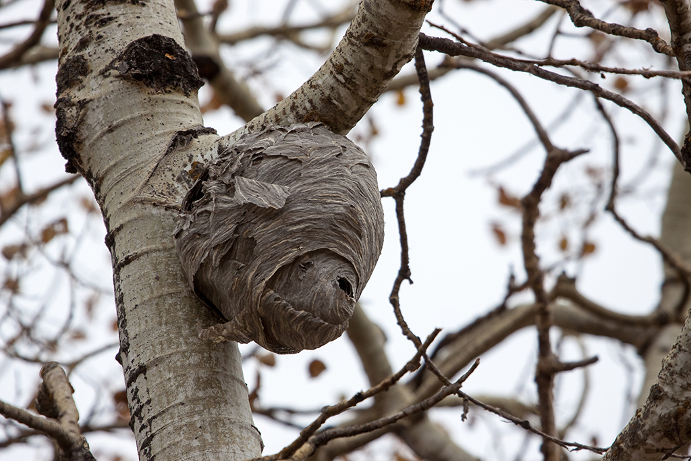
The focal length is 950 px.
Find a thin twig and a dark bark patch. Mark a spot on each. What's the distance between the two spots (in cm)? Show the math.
Thin twig: at (550, 77), depth ~ 125.2 cm
Dark bark patch: at (157, 65), depth ~ 132.6 cm
Gap in the image plane ~ 53.1 cm
Depth gap = 132.6 - 125.2 = 7.4 cm
Straight-line distance = sqrt(gap in the image plane**2 + depth gap**2) = sqrt(53.1**2 + 7.4**2) = 53.6 cm
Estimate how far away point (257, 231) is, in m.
1.24
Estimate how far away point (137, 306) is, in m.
1.20
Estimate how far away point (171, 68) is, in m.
1.34
